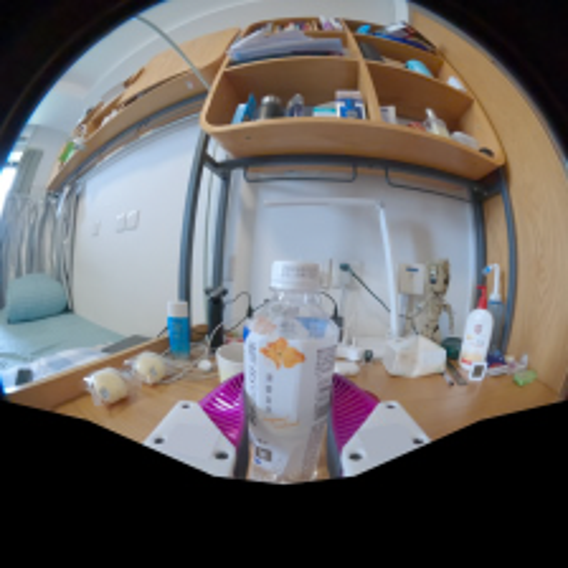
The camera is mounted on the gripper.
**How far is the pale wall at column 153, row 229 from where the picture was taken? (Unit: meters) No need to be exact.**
Roughly 0.75m.

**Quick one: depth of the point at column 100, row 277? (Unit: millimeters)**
Roughly 845mm.

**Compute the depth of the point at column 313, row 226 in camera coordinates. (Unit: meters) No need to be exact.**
Roughly 0.63m.

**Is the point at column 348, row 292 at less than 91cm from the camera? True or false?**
True.

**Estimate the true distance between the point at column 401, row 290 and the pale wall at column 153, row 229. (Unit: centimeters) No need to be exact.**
Roughly 90cm.

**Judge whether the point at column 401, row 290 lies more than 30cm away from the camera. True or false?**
True.

